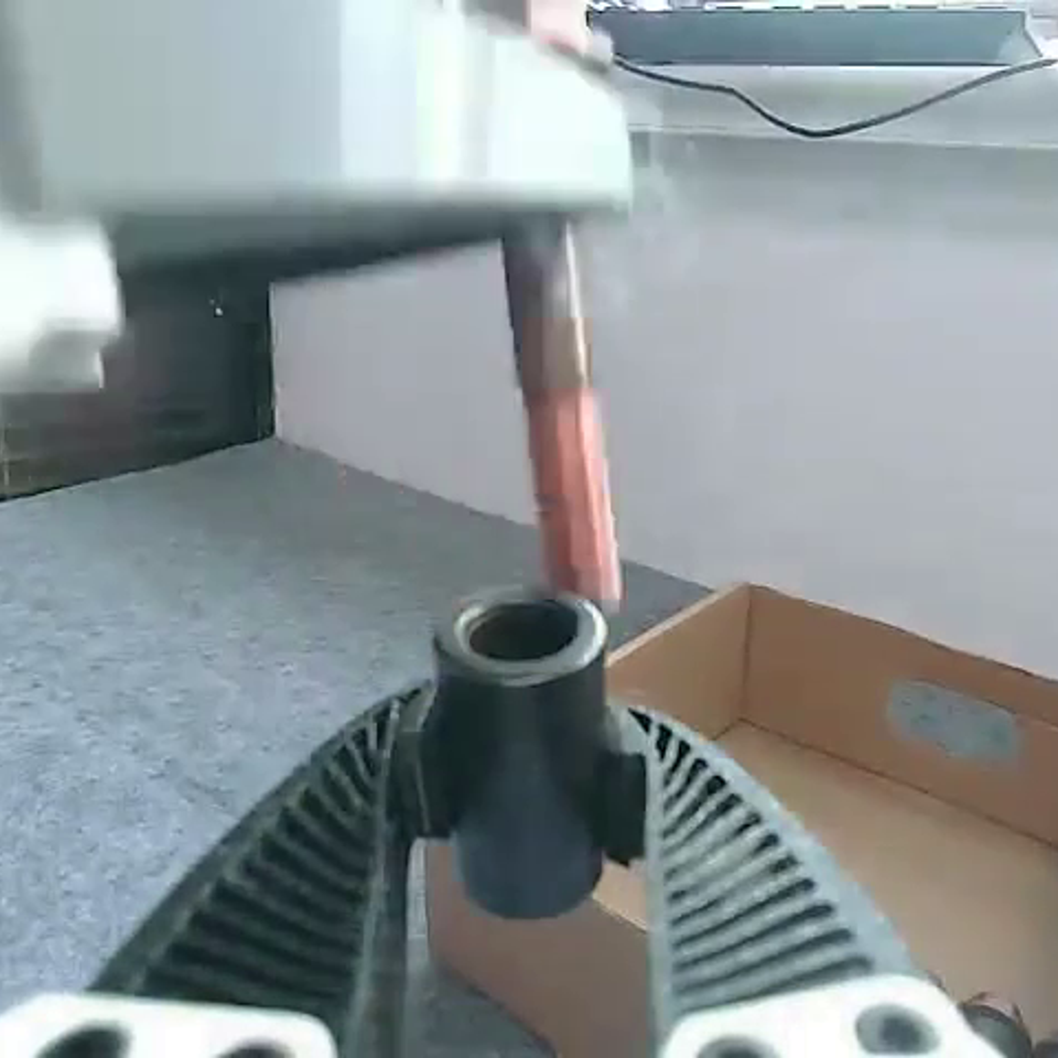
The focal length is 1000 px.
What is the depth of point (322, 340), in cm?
70.4
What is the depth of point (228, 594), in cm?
52.7
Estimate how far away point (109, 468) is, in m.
0.70
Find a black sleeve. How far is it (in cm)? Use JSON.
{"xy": [521, 752], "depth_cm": 10.6}
